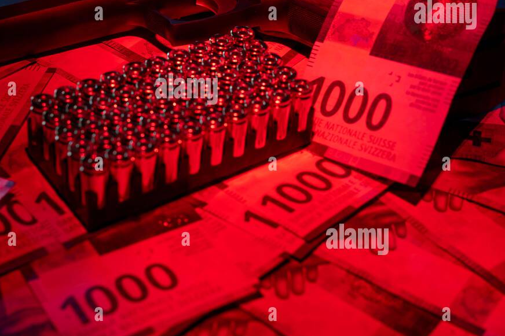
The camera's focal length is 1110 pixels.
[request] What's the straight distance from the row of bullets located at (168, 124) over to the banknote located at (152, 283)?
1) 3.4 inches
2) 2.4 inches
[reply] 2)
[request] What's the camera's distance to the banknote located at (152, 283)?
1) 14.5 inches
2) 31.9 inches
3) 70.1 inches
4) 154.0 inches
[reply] 1)
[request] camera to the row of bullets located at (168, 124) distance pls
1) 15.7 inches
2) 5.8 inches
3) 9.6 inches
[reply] 1)
